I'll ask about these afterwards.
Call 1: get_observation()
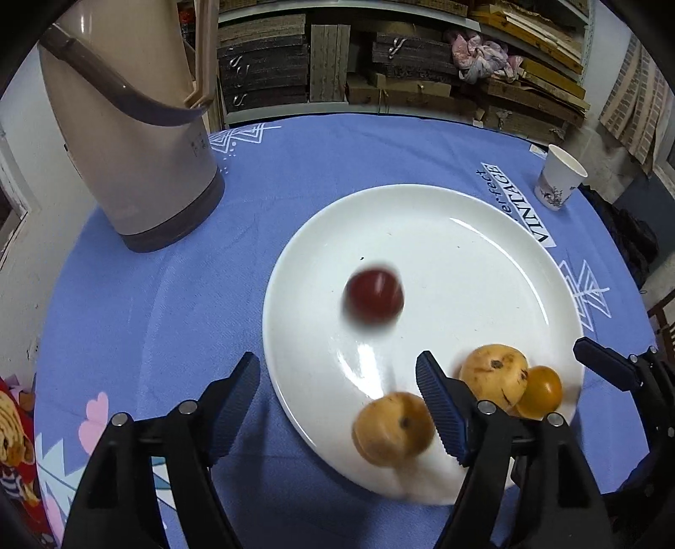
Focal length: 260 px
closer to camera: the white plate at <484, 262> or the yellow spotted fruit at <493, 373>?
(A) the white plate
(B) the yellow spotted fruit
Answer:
B
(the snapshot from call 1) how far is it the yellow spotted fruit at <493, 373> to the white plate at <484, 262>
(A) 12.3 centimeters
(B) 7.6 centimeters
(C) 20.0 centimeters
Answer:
A
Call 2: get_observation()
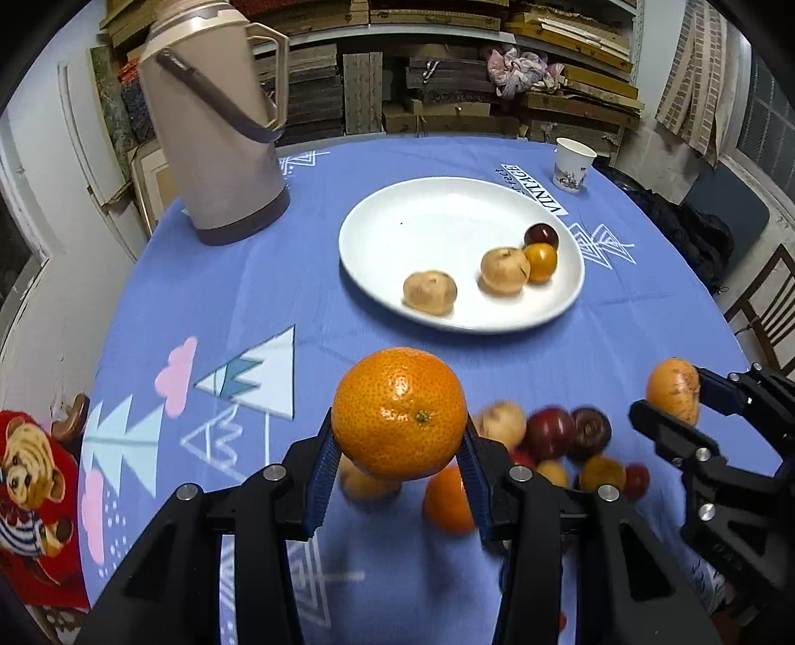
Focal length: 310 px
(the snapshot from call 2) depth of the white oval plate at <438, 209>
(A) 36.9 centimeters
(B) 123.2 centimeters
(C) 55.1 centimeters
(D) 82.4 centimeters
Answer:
A
